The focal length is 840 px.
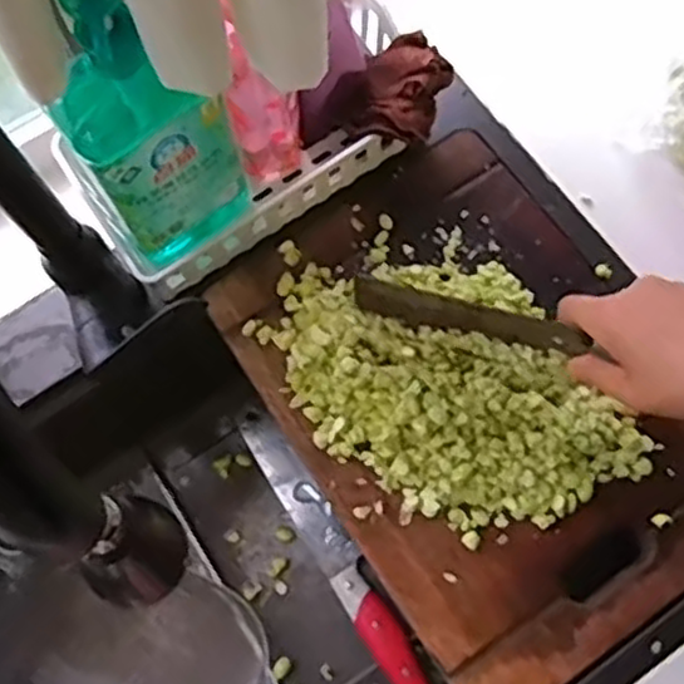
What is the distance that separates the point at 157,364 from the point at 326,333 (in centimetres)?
35.2

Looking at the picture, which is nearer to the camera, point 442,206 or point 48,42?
point 48,42

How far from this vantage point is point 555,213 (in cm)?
66.1

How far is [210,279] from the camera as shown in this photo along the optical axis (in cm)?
64.4

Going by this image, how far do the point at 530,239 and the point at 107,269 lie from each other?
1.049ft

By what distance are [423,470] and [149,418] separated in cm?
39.9

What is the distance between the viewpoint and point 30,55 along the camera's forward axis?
1.324 feet

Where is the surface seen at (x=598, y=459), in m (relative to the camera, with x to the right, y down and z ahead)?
(0.179, 0.081, 0.601)

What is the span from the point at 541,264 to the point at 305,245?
0.601 ft

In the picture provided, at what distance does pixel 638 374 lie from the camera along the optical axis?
0.48 meters

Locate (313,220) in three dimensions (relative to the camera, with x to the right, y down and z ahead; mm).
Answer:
(-23, -98, 661)

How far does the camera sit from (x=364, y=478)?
1.993 ft

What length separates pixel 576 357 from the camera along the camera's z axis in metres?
0.53

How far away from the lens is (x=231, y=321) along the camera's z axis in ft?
2.10

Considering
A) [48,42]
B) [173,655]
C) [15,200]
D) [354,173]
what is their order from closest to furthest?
[48,42] < [15,200] < [354,173] < [173,655]

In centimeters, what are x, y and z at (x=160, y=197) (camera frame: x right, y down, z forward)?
(-12.1, -9.6, 54.4)

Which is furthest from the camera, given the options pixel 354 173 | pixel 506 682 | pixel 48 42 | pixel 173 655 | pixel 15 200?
pixel 173 655

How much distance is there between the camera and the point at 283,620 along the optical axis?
774 millimetres

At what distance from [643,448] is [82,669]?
1.716ft

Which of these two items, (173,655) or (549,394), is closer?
(549,394)

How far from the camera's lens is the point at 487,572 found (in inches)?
23.04

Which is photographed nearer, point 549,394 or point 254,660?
point 549,394

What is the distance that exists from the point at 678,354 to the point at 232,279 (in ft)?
1.08
